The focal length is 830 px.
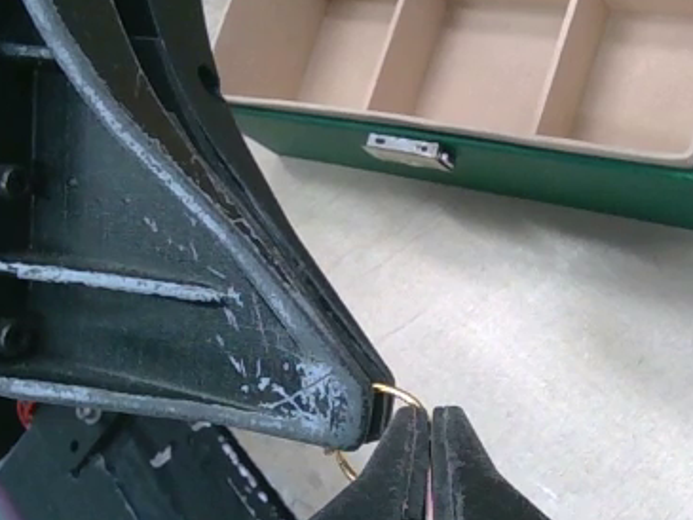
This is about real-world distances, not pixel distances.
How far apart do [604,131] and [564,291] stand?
0.066 m

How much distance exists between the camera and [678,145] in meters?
0.307

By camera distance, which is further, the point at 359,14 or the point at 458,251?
the point at 359,14

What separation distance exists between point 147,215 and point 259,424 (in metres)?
0.044

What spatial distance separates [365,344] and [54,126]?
0.072 meters

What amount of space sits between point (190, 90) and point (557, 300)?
0.640ft

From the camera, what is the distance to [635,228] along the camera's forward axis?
313 millimetres

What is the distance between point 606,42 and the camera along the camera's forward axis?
33.6cm

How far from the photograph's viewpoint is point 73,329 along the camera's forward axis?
169 millimetres

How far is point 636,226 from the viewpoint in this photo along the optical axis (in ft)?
1.028

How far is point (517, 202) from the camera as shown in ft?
1.134

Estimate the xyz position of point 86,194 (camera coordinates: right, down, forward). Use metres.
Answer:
(-0.049, -0.012, 0.164)

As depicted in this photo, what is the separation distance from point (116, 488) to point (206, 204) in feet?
1.014

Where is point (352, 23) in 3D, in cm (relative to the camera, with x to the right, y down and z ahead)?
(0.4, -11.5, 41.9)

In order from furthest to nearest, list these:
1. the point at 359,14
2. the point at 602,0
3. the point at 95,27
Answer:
the point at 359,14
the point at 602,0
the point at 95,27

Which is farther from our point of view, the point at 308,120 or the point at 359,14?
the point at 359,14

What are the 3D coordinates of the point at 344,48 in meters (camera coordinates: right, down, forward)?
(0.000, -0.103, 0.417)

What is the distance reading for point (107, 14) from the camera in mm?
162

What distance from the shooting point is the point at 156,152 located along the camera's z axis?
15.2 cm

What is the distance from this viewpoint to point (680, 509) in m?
0.275

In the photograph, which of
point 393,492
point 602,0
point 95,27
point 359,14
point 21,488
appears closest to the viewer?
point 393,492

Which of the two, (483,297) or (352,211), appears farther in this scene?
(352,211)

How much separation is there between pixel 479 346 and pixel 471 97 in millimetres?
111
